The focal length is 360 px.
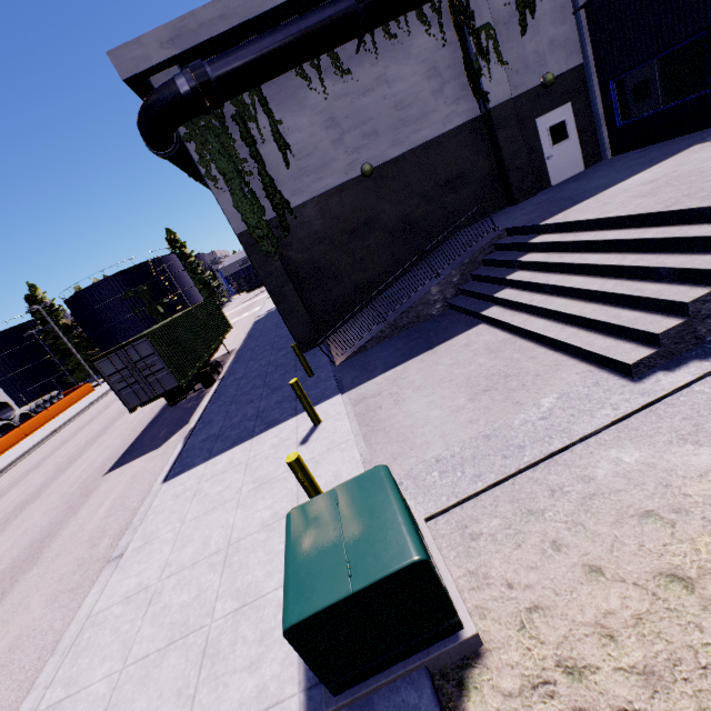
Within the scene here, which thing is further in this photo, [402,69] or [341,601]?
[402,69]

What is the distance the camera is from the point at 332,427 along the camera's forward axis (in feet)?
25.3

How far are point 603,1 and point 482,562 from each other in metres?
17.1

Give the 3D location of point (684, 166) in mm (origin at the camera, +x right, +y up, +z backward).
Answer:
(7507, 4317, -8102)

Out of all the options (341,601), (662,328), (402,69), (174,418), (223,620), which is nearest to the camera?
(341,601)

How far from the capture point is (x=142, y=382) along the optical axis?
13406mm

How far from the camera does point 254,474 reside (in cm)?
737

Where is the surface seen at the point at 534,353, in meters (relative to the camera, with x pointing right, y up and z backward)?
(3.45, 0.03, -6.83)

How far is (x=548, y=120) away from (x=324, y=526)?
1616 centimetres

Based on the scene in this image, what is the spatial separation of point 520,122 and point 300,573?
1591 centimetres

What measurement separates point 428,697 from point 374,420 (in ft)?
15.0

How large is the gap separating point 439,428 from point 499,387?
1360mm

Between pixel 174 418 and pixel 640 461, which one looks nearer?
pixel 640 461

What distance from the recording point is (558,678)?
2803 millimetres

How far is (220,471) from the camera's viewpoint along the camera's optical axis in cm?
820

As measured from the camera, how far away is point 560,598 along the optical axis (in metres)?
3.26

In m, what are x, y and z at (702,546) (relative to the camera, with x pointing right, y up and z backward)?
(3.07, -1.68, -3.14)

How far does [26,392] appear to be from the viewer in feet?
183

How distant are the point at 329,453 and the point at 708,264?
260 inches

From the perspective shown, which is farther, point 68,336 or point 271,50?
point 68,336

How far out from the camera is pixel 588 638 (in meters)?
2.93

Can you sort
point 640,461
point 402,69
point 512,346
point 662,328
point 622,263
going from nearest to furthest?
1. point 640,461
2. point 662,328
3. point 622,263
4. point 512,346
5. point 402,69

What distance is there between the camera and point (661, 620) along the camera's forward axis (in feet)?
9.30
